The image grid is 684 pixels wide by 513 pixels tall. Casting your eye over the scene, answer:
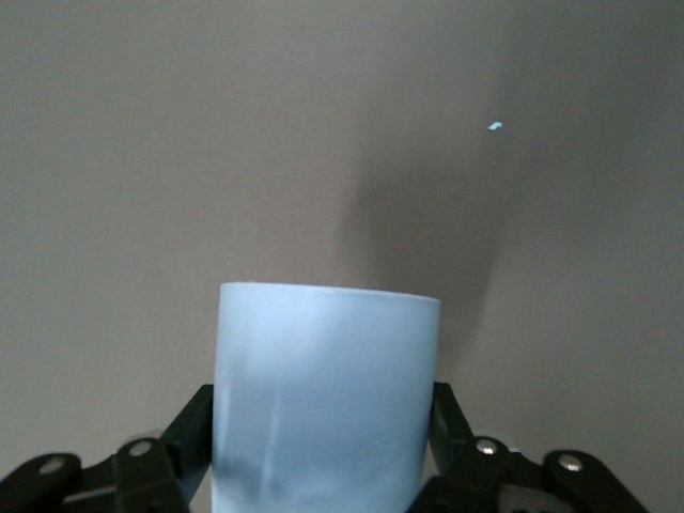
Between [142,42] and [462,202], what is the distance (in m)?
0.215

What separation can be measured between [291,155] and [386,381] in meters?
0.171

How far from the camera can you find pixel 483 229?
9.92 inches

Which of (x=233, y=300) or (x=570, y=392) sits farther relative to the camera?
(x=570, y=392)

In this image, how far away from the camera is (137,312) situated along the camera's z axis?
269 mm

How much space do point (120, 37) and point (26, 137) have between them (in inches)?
3.42

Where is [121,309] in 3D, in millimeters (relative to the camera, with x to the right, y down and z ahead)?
(-147, 34, 270)

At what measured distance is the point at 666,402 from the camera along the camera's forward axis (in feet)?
0.855

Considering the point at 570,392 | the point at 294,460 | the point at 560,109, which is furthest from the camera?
the point at 570,392

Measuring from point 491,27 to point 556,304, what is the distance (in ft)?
0.556

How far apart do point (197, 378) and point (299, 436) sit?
183 millimetres

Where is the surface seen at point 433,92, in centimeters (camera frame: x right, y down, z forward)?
(5.2, -9.7, 24.2)

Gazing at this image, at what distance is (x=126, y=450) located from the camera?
0.356 ft

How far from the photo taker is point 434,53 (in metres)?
0.239

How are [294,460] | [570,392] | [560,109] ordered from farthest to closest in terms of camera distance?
[570,392] → [560,109] → [294,460]

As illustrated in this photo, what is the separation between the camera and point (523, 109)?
0.791ft

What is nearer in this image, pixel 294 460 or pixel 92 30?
pixel 294 460

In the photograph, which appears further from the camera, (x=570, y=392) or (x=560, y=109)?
(x=570, y=392)

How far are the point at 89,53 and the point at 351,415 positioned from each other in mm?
265

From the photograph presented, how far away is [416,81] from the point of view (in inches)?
9.53

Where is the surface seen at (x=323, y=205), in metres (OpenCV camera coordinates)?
(-0.013, -0.032, 0.255)

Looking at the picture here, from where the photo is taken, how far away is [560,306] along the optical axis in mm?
256

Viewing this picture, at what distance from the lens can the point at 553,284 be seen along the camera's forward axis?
25.5 cm
